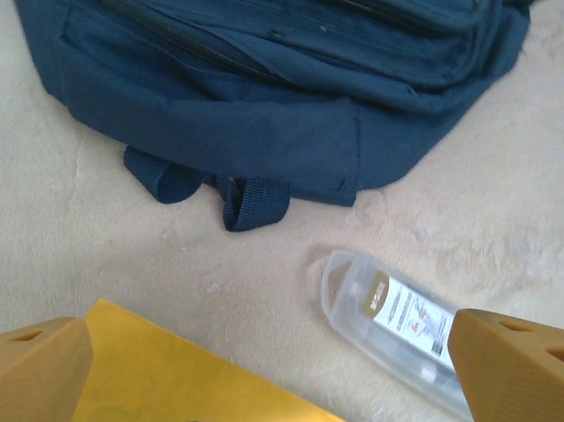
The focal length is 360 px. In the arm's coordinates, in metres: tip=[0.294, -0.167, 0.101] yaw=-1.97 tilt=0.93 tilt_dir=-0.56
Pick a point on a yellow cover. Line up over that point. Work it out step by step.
Yellow cover: at (149, 375)
Spot straight below the gripper: (224, 349)
Gap right in the picture ~ -0.031 m
Gap up in the picture ~ -0.011 m
Picture right, in the arm's axes = (cos(yaw), sin(yaw)) = (cos(-1.97), sin(-1.97)) = (-0.389, -0.921)
Picture up, in the arm's axes = (-sin(yaw), cos(yaw)) = (0.921, -0.389)
Move = gap right * picture right + gap up * picture up = -0.031 * (-0.389, -0.921) + (-0.011) * (0.921, -0.389) = (0.002, 0.033) m
Target = tip + move = (0.294, -0.167) + (0.002, 0.033) = (0.296, -0.134) m
Distance to move = sqrt(0.002**2 + 0.033**2) = 0.033 m
Lined up to begin with (within 0.02 m)? 0.033 >= 0.02, so no
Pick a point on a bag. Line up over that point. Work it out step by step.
Bag: at (269, 89)
Spot straight below the gripper: (224, 349)
Gap right in the picture ~ 0.009 m
Gap up in the picture ~ 0.112 m
Picture right, in the arm's axes = (cos(yaw), sin(yaw)) = (cos(-1.97), sin(-1.97)) = (-0.389, -0.921)
Picture up, in the arm's axes = (-sin(yaw), cos(yaw)) = (0.921, -0.389)
Move = gap right * picture right + gap up * picture up = 0.009 * (-0.389, -0.921) + 0.112 * (0.921, -0.389) = (0.100, -0.052) m
Target = tip + move = (0.294, -0.167) + (0.100, -0.052) = (0.394, -0.219) m
Distance to move = sqrt(0.100**2 + (-0.052)**2) = 0.113 m
Lined up to begin with (within 0.02 m)? 0.113 >= 0.02, so no
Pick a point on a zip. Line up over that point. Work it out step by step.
Zip: at (166, 32)
Spot straight below the gripper: (224, 349)
Gap right in the picture ~ -0.040 m
Gap up in the picture ~ 0.123 m
Picture right, in the arm's axes = (cos(yaw), sin(yaw)) = (cos(-1.97), sin(-1.97)) = (-0.389, -0.921)
Picture up, in the arm's axes = (-sin(yaw), cos(yaw)) = (0.921, -0.389)
Move = gap right * picture right + gap up * picture up = -0.040 * (-0.389, -0.921) + 0.123 * (0.921, -0.389) = (0.129, -0.011) m
Target = tip + move = (0.294, -0.167) + (0.129, -0.011) = (0.423, -0.178) m
Distance to move = sqrt(0.129**2 + (-0.011)**2) = 0.129 m
Lined up to begin with (within 0.02 m)? 0.129 >= 0.02, so no
